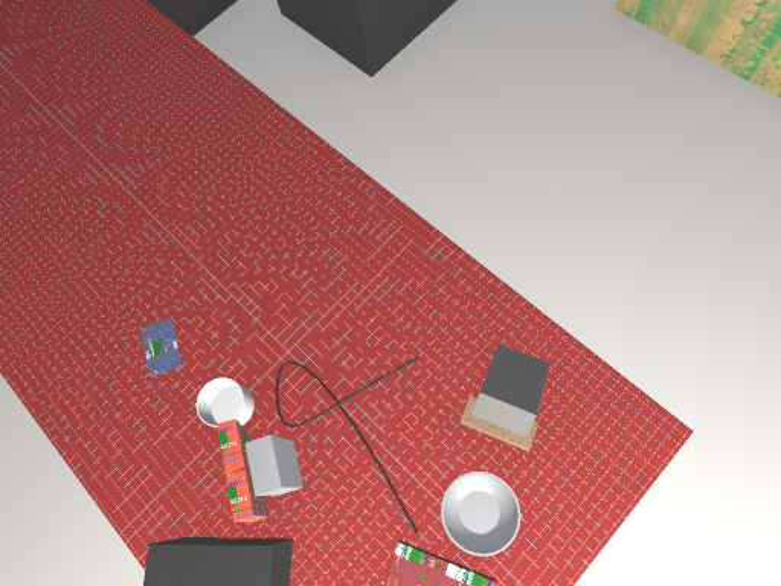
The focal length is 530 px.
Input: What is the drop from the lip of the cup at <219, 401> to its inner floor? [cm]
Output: 4.4 cm
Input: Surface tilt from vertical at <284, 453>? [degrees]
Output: 0°
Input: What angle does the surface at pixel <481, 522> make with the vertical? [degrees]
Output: 90°
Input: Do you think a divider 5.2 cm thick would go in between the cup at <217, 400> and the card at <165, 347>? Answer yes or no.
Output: yes
